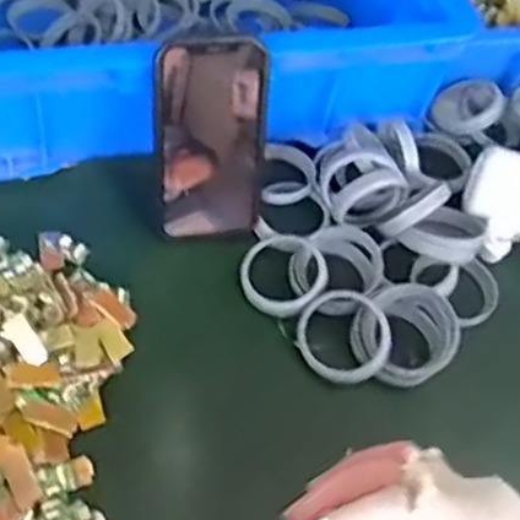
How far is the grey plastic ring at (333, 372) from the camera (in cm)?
48.3
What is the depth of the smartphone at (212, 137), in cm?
50.8
